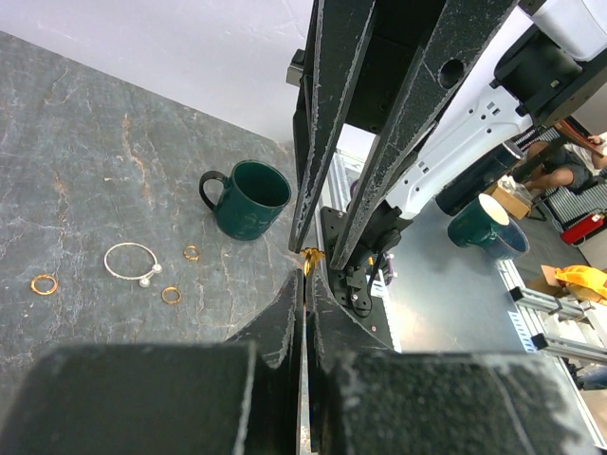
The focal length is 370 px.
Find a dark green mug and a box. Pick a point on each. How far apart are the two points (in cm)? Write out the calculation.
Dark green mug: pixel (264, 185), depth ≈ 55.0 cm
Box: pixel (513, 206), depth ≈ 304.8 cm
Offset across the image ≈ 175.8 cm
Depth offset = 304.8 - 55.0 = 249.8 cm
Distance = √(offset across the image² + depth offset²) = √(175.8² + 249.8²) = 305.5 cm
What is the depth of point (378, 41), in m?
0.15
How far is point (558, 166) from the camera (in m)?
3.19
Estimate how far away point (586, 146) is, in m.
3.00
